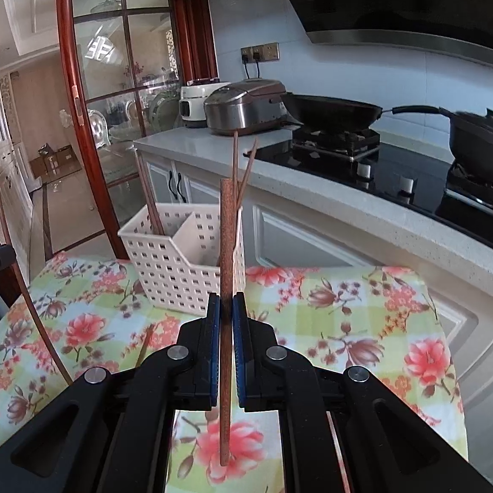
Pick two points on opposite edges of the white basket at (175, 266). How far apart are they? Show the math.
Physical size ≈ 15.7 cm
Edges: (168, 308), (169, 204)
Size in the image = sqrt((169 - 168)^2 + (308 - 204)^2) = 104 px
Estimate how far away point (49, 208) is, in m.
2.872
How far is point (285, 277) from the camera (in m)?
0.427
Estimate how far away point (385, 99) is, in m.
0.715
